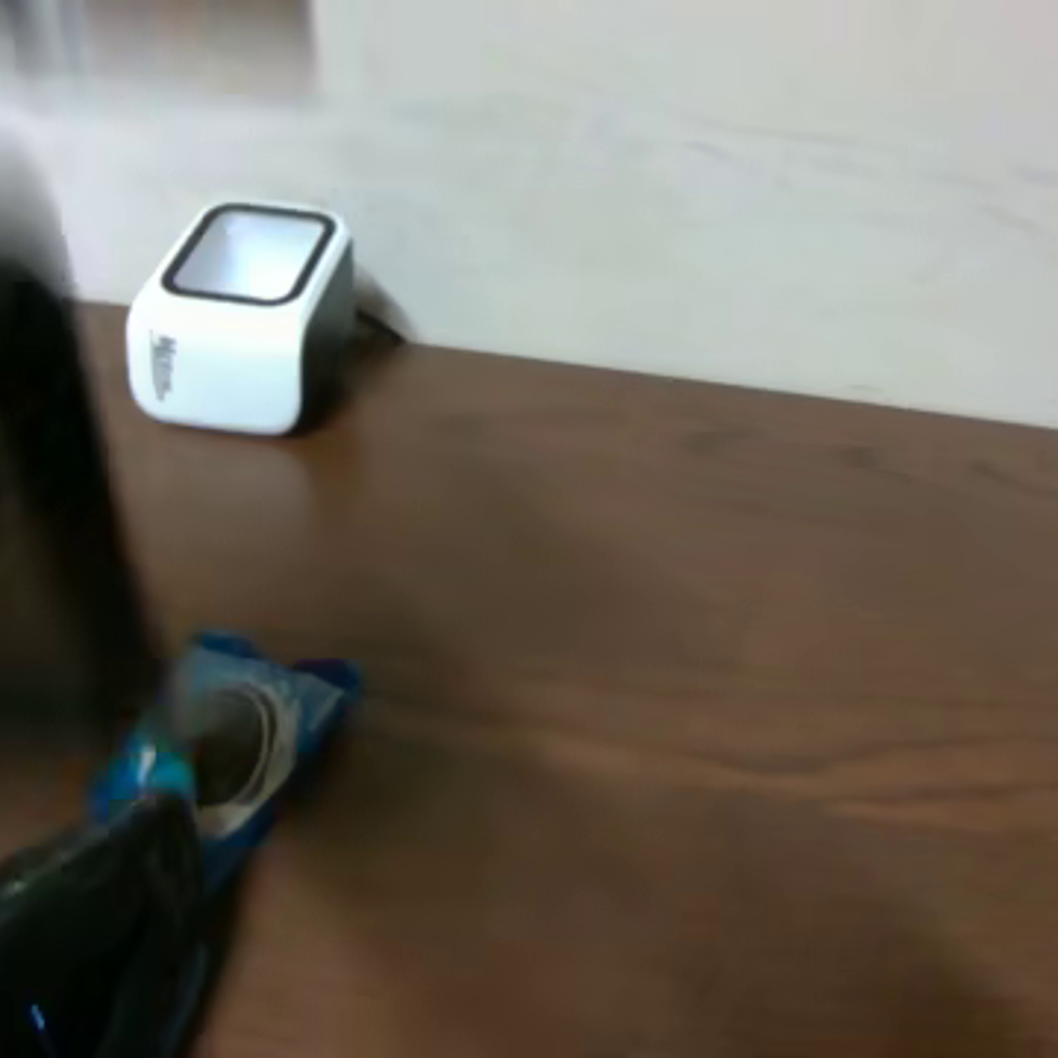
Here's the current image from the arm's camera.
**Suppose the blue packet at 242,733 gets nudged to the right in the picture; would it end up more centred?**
yes

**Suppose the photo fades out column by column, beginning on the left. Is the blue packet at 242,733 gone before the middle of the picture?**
yes

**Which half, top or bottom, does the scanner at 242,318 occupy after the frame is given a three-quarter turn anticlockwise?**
top

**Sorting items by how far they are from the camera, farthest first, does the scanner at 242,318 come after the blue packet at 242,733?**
no

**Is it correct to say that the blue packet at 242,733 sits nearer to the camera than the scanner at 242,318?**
yes

